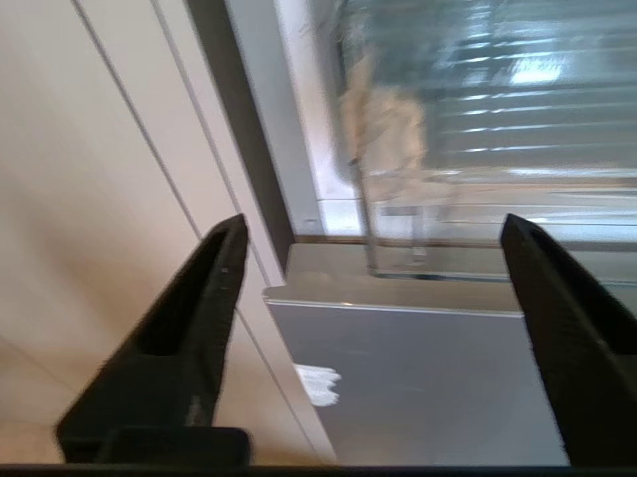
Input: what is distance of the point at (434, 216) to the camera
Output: 325 millimetres.
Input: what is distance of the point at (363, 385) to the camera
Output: 391 millimetres.
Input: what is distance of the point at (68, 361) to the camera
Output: 689 millimetres.
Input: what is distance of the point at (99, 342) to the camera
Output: 620 millimetres.
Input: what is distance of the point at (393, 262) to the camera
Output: 340 millimetres.
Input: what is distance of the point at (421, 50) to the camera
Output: 264 millimetres.
